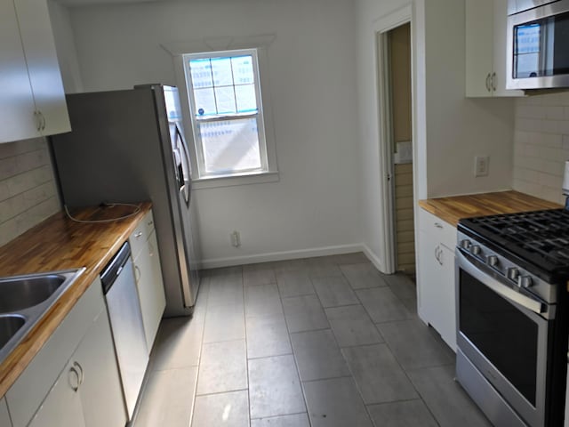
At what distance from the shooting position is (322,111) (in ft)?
14.3

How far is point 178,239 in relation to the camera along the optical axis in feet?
11.6

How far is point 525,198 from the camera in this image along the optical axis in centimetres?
274

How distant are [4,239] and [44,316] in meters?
1.20

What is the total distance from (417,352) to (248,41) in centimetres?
293

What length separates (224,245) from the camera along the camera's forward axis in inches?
180

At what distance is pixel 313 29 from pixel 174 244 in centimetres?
227

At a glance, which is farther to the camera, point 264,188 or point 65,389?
point 264,188

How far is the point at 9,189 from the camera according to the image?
267 centimetres

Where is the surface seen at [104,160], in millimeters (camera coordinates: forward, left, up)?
(3357, 1295, 380)

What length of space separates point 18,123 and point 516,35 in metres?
2.31

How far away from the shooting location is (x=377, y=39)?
3.64 m

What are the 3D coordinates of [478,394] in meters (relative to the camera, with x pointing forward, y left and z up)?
(2.27, -0.94, -0.88)

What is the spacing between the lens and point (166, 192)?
342 centimetres

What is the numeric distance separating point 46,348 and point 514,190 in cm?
271

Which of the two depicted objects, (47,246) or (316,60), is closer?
(47,246)

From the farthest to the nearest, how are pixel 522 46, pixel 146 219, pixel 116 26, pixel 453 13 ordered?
pixel 116 26 > pixel 146 219 > pixel 453 13 > pixel 522 46

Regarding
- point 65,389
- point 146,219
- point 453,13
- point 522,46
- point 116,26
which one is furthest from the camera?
point 116,26

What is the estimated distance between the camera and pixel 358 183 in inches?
179

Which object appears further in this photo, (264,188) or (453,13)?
(264,188)

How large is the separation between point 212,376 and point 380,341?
3.56 feet

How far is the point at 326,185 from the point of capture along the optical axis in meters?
4.54

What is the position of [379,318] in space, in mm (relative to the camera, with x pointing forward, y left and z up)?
(3303, -670, -745)
